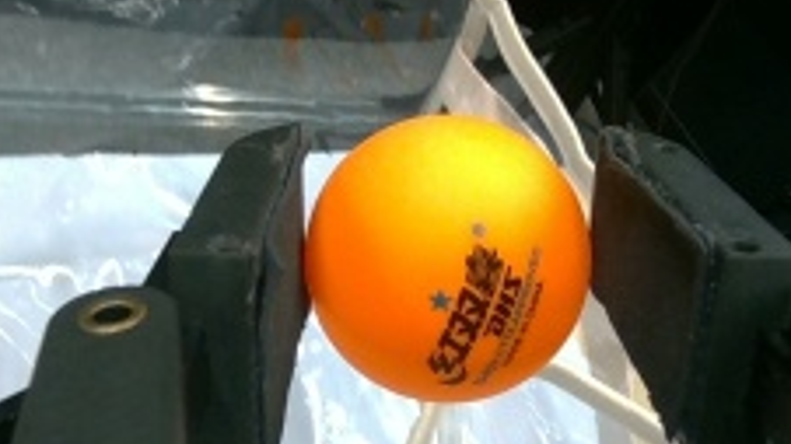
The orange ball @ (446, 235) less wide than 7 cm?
yes
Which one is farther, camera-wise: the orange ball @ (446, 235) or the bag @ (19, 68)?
the bag
